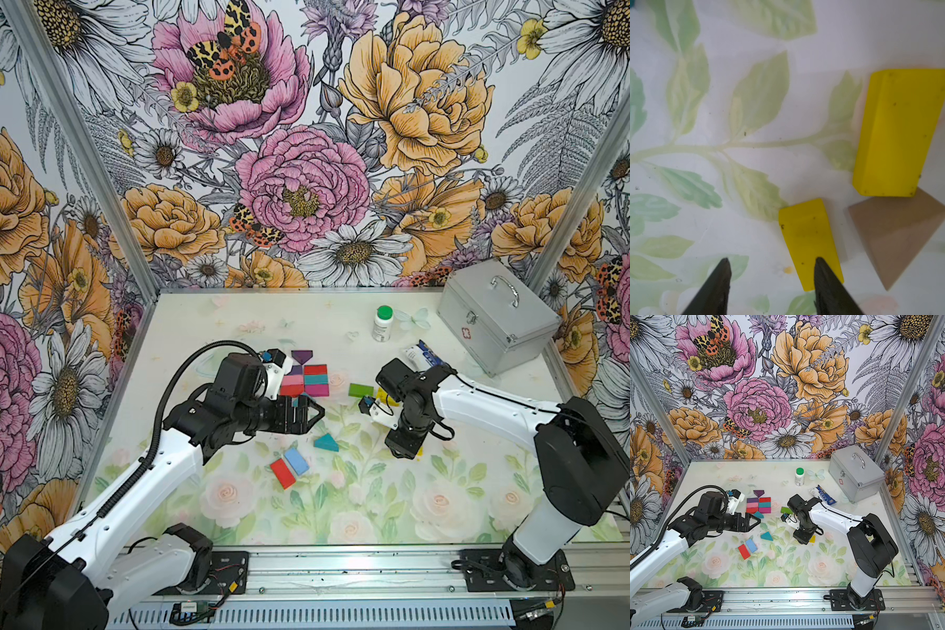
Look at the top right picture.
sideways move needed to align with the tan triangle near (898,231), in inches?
Right: 2.6 inches
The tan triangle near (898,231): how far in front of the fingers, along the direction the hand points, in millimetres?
6 millimetres
